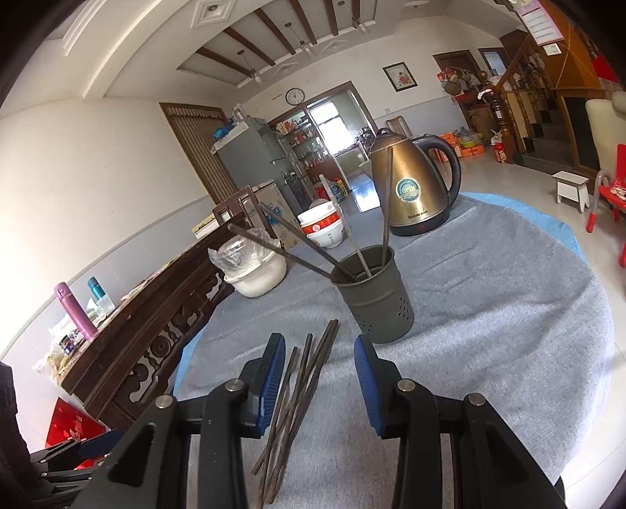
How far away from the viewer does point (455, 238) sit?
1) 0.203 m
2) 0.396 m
2) 0.396 m
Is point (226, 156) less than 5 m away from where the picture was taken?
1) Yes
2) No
1) Yes
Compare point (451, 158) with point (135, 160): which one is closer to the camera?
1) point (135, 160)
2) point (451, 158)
2) point (451, 158)
